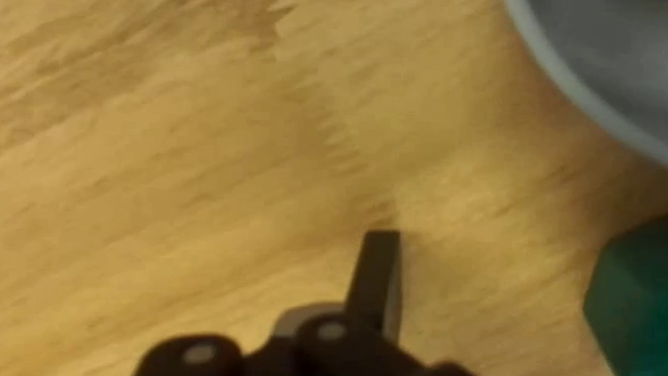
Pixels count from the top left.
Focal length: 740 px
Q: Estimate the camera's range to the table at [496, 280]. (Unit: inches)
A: Estimated at 6.2 inches.
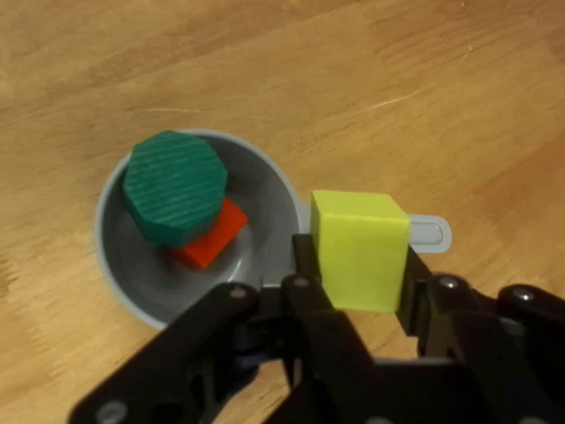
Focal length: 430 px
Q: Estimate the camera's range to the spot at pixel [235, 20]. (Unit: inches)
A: Estimated at 10.5 inches.
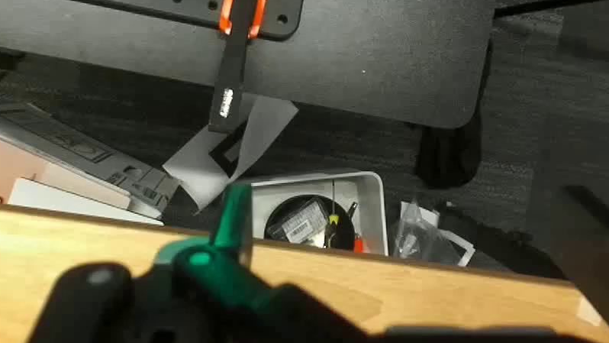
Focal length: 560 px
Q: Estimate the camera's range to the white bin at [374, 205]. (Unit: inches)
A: Estimated at 48.3 inches.
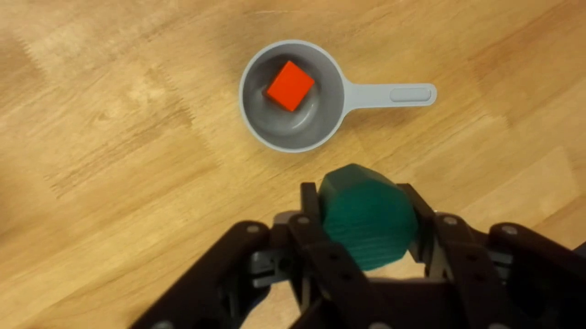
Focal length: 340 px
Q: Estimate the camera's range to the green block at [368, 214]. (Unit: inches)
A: Estimated at 5.3 inches.
